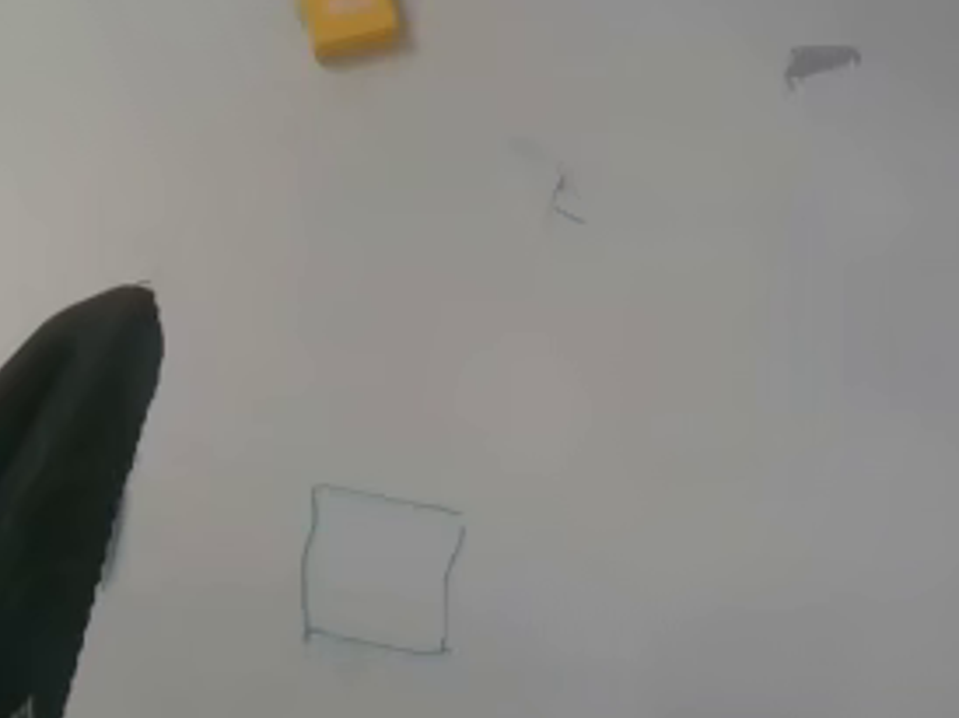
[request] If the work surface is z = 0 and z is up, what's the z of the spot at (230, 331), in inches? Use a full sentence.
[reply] The spot at (230, 331) is 0.0 in above the work surface.
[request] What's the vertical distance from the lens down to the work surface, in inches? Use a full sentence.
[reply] The camera is 14.8 in above the work surface.
